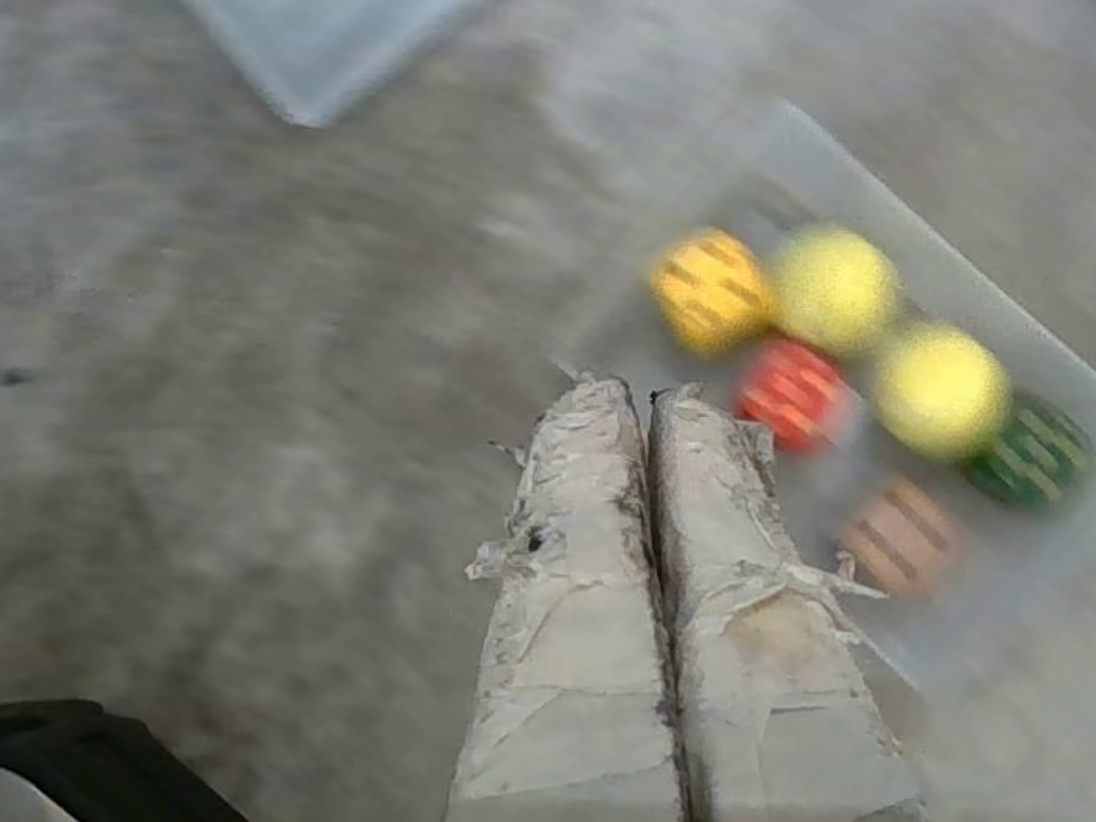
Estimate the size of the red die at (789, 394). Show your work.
Actual size ~ 5.4 cm
Opposite edges: (745, 370), (835, 420)
Size in pixels = sqrt((835 - 745)**2 + (420 - 370)**2) = 103 px
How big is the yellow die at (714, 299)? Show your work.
Actual size ~ 6.3 cm
Opposite edges: (685, 240), (737, 344)
Size in pixels = sqrt((737 - 685)**2 + (344 - 240)**2) = 116 px
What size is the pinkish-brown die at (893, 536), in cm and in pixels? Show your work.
Actual size ~ 5.5 cm
Opposite edges: (859, 509), (944, 575)
Size in pixels = sqrt((944 - 859)**2 + (575 - 509)**2) = 108 px
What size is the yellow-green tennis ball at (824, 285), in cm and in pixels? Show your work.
Actual size ~ 6.6 cm
Opposite edges: (779, 255), (885, 326)
Size in pixels = sqrt((885 - 779)**2 + (326 - 255)**2) = 128 px
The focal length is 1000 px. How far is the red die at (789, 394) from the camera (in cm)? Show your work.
Distance from the camera = focal length * actual size / size in pixels = 1000 * 5.4 / 103 = 52.4 cm
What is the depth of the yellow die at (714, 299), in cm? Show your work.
Distance from the camera = focal length * actual size / size in pixels = 1000 * 6.3 / 116 = 54.3 cm
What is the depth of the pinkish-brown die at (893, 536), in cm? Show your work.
Distance from the camera = focal length * actual size / size in pixels = 1000 * 5.5 / 108 = 50.9 cm
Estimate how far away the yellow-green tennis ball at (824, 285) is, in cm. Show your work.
Distance from the camera = focal length * actual size / size in pixels = 1000 * 6.6 / 128 = 51.6 cm
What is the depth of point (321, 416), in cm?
58.7
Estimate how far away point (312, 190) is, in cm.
59.1
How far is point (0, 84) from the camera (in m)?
0.606
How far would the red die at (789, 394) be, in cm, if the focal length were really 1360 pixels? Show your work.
Distance from the camera = focal length * actual size / size in pixels = 1360 * 5.4 / 103 = 71.3 cm
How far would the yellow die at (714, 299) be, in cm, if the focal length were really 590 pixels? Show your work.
Distance from the camera = focal length * actual size / size in pixels = 590 * 6.3 / 116 = 32.0 cm
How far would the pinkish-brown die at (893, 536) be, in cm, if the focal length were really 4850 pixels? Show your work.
Distance from the camera = focal length * actual size / size in pixels = 4850 * 5.5 / 108 = 247.0 cm
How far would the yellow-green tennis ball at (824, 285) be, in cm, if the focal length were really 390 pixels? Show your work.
Distance from the camera = focal length * actual size / size in pixels = 390 * 6.6 / 128 = 20.1 cm
